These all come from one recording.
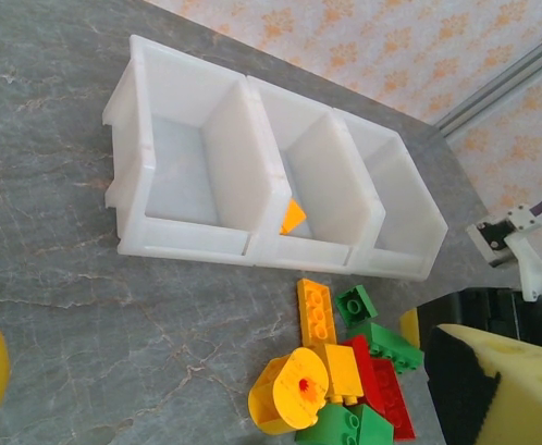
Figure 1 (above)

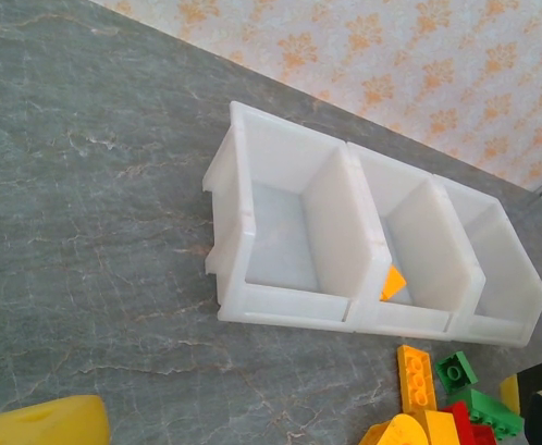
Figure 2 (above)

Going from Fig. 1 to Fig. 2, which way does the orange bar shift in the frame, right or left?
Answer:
Right.
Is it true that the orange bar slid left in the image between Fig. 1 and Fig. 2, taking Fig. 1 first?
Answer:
No.
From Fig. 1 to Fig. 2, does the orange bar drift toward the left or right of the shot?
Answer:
Right.
